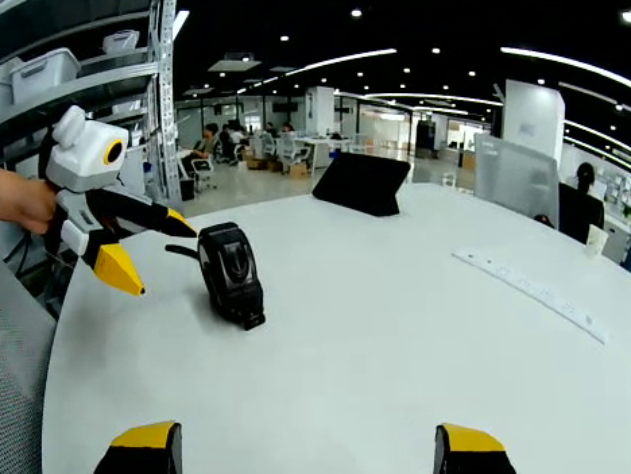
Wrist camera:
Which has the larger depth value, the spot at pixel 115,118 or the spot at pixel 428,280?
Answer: spot at pixel 115,118
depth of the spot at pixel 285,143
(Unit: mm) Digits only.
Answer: 4718
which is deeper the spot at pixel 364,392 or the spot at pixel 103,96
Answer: spot at pixel 103,96
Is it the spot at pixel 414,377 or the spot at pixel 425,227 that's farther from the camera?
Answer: spot at pixel 425,227
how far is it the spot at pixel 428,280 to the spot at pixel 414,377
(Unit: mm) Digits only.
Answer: 158
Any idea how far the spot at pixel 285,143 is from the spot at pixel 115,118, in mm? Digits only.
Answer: 3244
